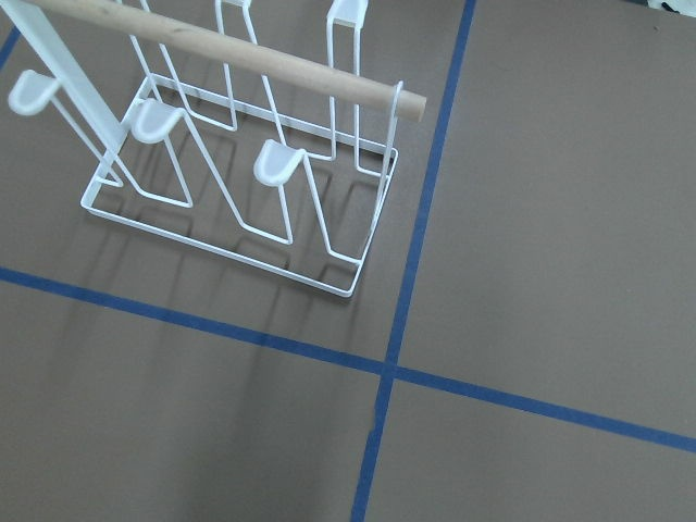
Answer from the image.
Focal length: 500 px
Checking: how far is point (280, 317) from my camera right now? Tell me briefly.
By my estimate, point (280, 317) is 39.0 cm from the camera.
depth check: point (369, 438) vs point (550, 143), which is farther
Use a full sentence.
Comparing how far point (369, 438) and point (550, 143) are from the camera, the farther is point (550, 143).
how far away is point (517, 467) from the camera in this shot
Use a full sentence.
From the viewpoint of this photo, point (517, 467) is 36.4 cm away.
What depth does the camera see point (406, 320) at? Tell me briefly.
In camera coordinates, point (406, 320) has a depth of 39.2 cm.
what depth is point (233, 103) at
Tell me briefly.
Point (233, 103) has a depth from the camera of 40.0 cm.
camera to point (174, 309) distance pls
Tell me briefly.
The z-distance from the camera to point (174, 309) is 39.0 cm.
